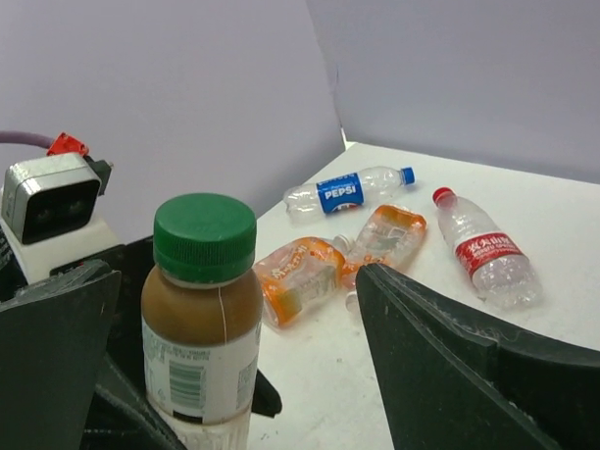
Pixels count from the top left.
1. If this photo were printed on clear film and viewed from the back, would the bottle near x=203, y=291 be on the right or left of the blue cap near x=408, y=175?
Right.
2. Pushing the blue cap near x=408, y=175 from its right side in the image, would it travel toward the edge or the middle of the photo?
The middle.
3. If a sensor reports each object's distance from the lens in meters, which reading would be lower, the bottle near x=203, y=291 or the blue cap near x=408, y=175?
The bottle.
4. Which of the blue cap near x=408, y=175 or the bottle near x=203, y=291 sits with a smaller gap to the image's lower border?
The bottle.
